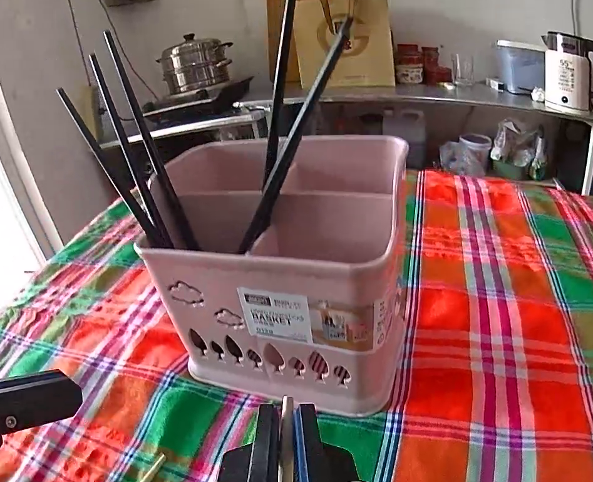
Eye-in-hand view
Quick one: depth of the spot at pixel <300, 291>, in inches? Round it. 7 inches.
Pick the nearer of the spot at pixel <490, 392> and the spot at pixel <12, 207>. The spot at pixel <490, 392>.
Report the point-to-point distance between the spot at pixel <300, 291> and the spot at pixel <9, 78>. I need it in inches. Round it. 54 inches.
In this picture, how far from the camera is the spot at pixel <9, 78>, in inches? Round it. 38 inches.
